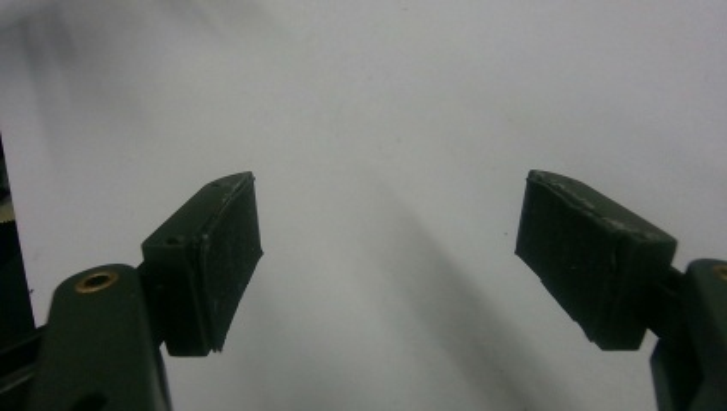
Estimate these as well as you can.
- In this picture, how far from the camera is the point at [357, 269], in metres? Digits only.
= 0.155
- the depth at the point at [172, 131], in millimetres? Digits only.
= 221
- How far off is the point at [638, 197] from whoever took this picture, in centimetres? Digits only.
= 14.8
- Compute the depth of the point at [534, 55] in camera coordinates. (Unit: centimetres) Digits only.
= 19.7
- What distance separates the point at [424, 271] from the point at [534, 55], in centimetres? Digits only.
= 13.4
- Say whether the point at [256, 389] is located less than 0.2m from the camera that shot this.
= Yep.
